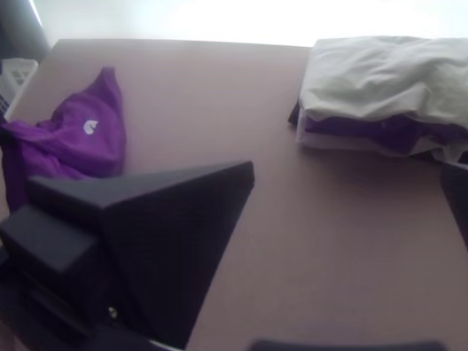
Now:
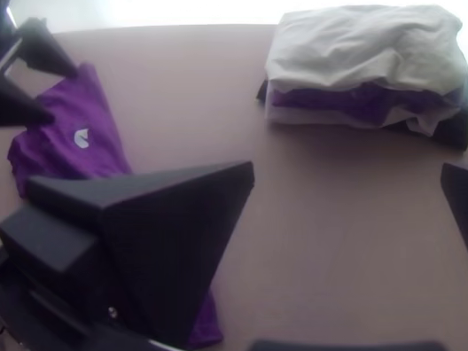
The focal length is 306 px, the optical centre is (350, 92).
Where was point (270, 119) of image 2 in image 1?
[301, 143]
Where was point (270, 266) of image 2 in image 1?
[295, 283]
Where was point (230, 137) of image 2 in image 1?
[261, 158]
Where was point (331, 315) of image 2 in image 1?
[349, 331]
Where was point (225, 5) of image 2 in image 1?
[256, 23]
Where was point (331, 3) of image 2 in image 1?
[362, 26]
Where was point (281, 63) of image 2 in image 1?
[316, 93]
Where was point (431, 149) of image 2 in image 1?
hidden
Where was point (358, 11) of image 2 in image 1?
[391, 42]
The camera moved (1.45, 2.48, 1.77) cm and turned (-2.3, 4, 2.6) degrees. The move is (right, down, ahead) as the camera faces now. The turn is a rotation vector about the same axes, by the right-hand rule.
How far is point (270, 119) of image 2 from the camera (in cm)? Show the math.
In image 1: (301, 143)
Lens distortion: small
With the camera's turn undone = (301, 143) rotated by (2.3, -4, -2.6) degrees = (281, 134)
Disparity in y = 134 - 119 = 15 px
Pixels from centre = 134 - 92 = 42 px
Depth = (focal length × move down - pixels from centre × move ahead) / disparity = (306 × 2.48 - 42 × 1.77) / 15 = (758.88 - 74.34) / 15 = 684.54 / 15 = 45.6 cm
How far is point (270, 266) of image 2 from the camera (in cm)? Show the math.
In image 1: (295, 283)
Lens distortion: too large to triangulate
Estimated depth ≈ 33.0 cm
